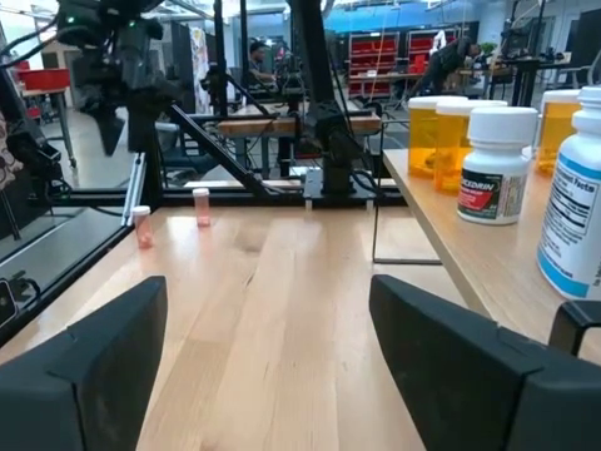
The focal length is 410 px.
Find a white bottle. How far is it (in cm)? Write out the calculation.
Location: (503, 125)
Endpoints: (487, 223), (505, 106)
Apparent size = √((505 − 487)² + (223 − 106)²) = 118 px
Physical size ≈ 6.9 cm
Depth = focal length × physical size / apparent size = 410 × 6.9 / 118 = 24.0 cm
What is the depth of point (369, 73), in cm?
337.1
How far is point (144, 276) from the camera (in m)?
0.54
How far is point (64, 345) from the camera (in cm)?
6.7
